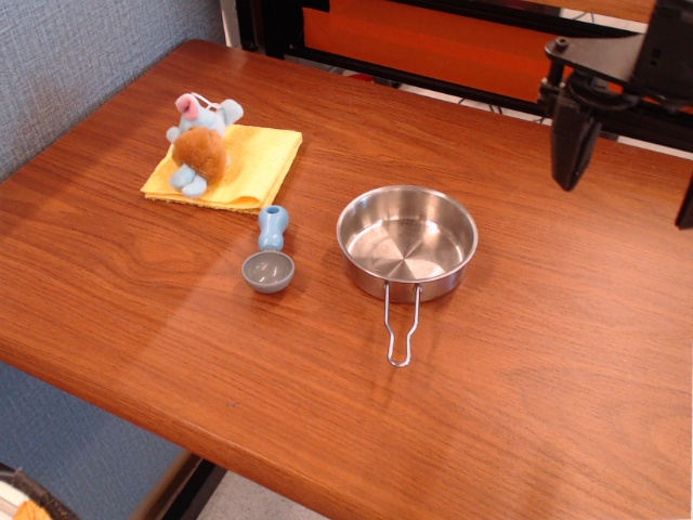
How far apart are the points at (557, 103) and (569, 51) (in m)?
0.022
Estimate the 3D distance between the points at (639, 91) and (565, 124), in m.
0.034
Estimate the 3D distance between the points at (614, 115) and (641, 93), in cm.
2.2
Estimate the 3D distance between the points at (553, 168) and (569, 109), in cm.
3.8
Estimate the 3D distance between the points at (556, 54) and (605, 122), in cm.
3.8
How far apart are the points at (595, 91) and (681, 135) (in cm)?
4.0
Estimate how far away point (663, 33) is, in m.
0.239
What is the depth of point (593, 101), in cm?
28.3
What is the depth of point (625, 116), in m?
0.280
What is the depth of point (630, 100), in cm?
28.1
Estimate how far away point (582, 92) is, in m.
0.281
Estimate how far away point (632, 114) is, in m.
0.277
